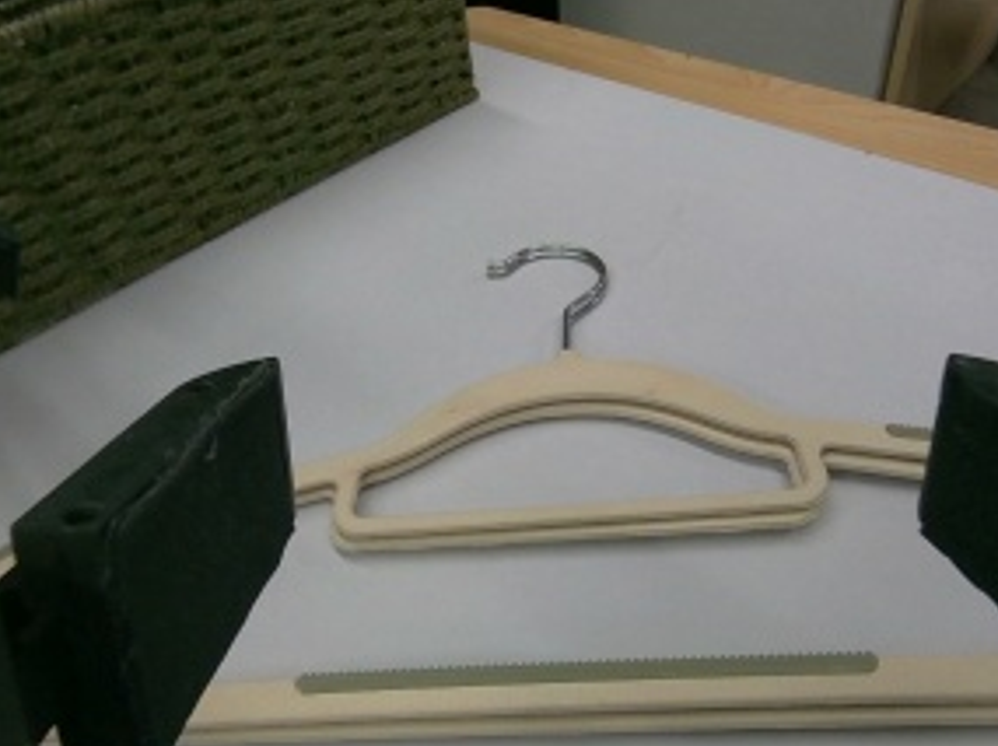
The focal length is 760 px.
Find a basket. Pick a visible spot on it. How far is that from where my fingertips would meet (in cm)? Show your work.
Where the fingertips would meet: pixel (598, 390), depth ≈ 11.2 cm
Basket: pixel (113, 124), depth ≈ 32.9 cm
Ahead = object depth − fingertip depth = 32.9 − 11.2 = 21.7 cm
Right of the fingertips ≈ -19.3 cm
Down from the fingertips ≈ -10.3 cm
Distance = √(ahead² + right² + down²) = √(21.7² + (-19.3)² + (-10.3)²) = 30.8 cm
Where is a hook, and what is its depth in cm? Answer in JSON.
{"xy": [551, 250], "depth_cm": 34.7}
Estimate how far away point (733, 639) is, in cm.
20.6
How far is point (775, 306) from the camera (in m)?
0.304
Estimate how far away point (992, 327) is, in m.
0.282
